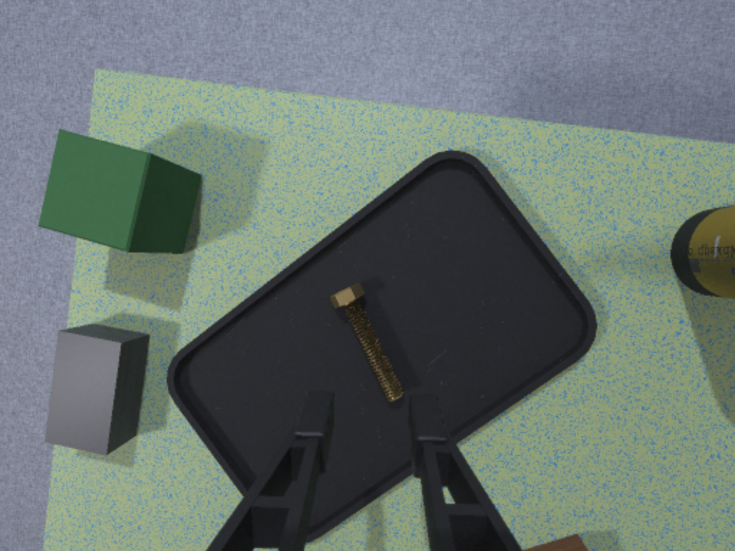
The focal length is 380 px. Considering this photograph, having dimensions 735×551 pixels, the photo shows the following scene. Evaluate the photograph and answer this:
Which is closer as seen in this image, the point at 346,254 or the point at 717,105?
the point at 346,254

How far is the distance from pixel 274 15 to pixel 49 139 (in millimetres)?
657

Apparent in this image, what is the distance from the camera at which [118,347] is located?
0.241 meters

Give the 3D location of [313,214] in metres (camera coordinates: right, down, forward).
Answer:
(-0.036, -0.041, 0.255)

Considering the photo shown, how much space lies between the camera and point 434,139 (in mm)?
247

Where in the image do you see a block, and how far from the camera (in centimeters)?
[118,195], 20.8 centimeters

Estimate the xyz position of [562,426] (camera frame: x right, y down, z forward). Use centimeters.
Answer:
(12.6, 9.8, 24.7)

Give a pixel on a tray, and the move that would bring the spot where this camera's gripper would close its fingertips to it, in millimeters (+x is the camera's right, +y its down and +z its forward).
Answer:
(428, 313), offset (39, -19, 125)

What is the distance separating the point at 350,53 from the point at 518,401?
905mm

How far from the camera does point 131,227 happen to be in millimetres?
208

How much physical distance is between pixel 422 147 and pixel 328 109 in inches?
2.66

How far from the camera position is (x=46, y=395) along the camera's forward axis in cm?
100.3

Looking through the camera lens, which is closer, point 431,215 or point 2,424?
point 431,215

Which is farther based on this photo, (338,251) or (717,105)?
(717,105)

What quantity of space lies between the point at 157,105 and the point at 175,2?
926 mm

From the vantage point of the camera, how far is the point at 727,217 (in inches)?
8.04

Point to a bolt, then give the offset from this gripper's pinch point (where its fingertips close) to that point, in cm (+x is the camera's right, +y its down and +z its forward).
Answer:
(369, 340), offset (0.0, -0.3, 11.6)

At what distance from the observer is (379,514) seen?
260mm

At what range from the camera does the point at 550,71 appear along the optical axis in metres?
0.862

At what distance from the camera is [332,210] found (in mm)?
254
